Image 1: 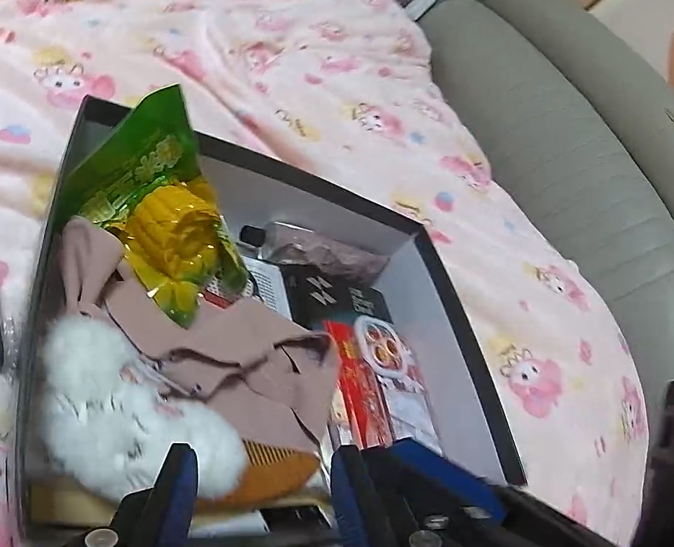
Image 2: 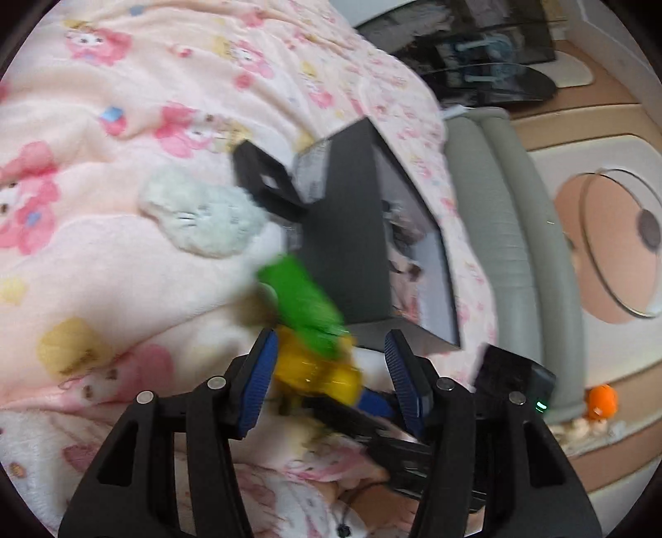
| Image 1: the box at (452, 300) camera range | 36.0 cm |
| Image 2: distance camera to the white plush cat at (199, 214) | 15.4 cm |
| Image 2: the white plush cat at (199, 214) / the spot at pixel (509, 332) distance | 95.5 cm |
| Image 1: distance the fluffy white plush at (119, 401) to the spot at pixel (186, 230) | 11.9 cm |
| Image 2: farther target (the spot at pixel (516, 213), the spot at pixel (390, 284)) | the spot at pixel (516, 213) |
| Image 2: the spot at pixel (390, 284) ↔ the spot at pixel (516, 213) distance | 105.9 cm |
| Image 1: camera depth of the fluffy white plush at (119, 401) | 15.4 cm |
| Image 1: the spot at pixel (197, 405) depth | 18.6 cm |
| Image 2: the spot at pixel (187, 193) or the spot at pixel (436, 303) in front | the spot at pixel (187, 193) |
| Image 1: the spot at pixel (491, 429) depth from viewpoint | 29.8 cm |
